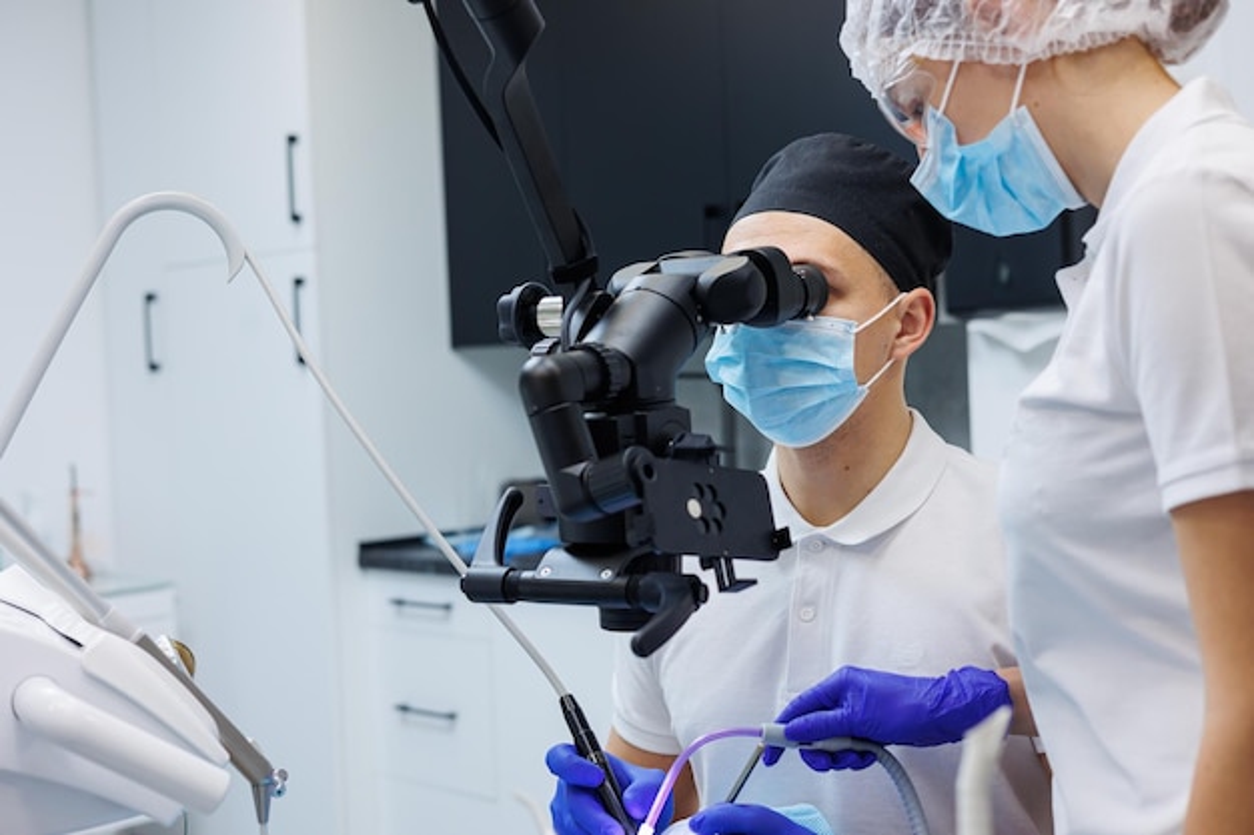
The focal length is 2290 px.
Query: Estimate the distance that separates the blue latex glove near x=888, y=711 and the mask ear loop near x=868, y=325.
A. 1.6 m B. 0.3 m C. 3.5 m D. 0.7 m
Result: B
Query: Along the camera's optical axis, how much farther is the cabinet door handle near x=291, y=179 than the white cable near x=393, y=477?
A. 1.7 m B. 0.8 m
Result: A
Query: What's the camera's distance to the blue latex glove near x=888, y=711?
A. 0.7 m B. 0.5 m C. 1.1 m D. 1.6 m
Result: D
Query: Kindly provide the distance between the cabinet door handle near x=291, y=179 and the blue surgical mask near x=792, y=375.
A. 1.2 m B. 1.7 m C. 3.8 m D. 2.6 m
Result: B
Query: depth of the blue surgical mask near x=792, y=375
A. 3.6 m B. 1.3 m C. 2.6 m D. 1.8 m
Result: D
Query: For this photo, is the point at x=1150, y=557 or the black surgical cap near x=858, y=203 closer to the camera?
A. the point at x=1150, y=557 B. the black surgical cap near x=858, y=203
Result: A
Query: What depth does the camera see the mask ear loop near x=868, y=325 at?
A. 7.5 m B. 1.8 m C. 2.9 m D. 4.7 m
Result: B
